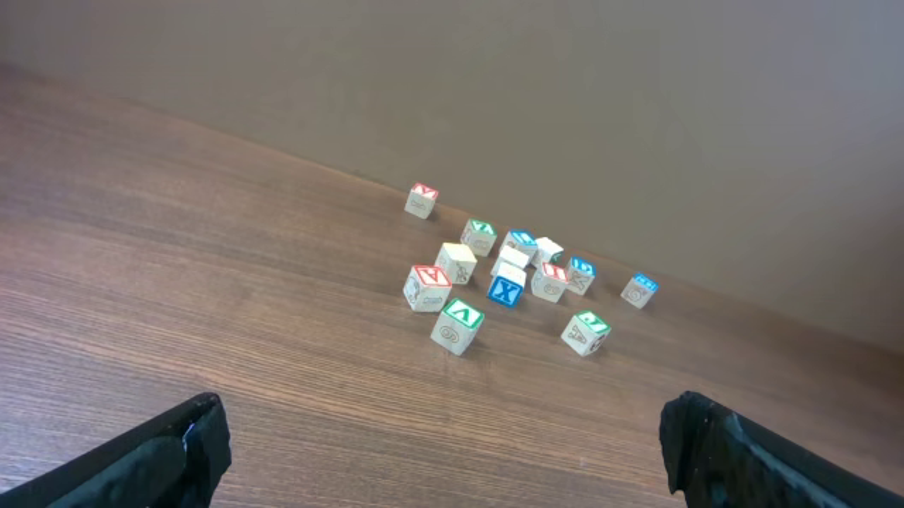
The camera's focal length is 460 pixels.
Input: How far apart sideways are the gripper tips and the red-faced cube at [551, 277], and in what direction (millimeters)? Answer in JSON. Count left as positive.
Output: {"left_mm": -107}
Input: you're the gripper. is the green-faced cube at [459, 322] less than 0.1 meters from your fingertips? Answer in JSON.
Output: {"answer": false}
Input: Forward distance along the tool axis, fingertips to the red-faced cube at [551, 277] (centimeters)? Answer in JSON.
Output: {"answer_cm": 36.8}
